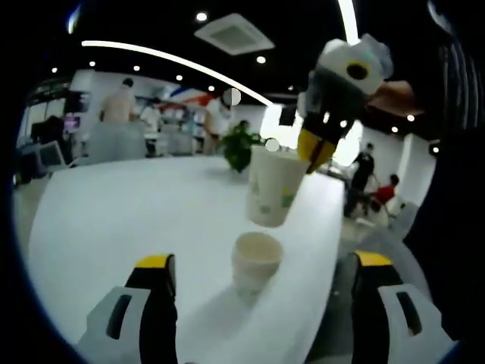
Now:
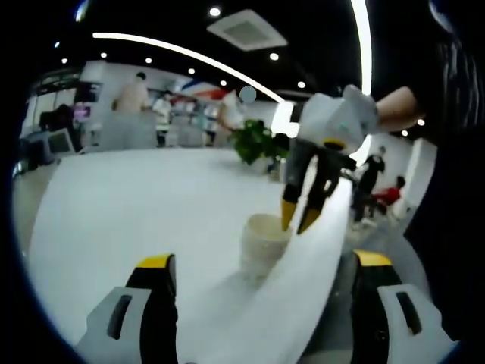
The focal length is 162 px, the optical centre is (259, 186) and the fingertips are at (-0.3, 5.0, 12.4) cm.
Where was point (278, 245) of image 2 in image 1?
[270, 261]
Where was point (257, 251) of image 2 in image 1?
[250, 267]
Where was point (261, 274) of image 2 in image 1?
[256, 290]
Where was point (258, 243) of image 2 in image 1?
[251, 261]
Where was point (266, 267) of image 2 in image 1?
[260, 282]
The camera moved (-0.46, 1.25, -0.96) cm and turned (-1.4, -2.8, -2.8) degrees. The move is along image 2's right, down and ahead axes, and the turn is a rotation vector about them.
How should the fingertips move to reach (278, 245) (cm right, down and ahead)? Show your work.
In image 1: (270, 261)
Lens distortion: too large to triangulate
Estimated depth ~ 20.3 cm
Right of the camera ~ 2.6 cm
Down from the camera ~ 7.7 cm
Offset = (right, down, depth) - fingertips = (2.6, 7.7, 20.3) - (-0.3, 5.0, 12.4) = (2.9, 2.7, 7.9) cm
Between the fingers? no
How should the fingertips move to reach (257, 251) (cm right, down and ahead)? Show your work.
In image 1: (250, 267)
Lens distortion: too large to triangulate
Estimated depth ~ 20.7 cm
Right of the camera ~ -0.3 cm
Down from the camera ~ 8.8 cm
Offset = (right, down, depth) - fingertips = (-0.3, 8.8, 20.7) - (-0.3, 5.0, 12.4) = (0.0, 3.8, 8.3) cm
Between the fingers? no
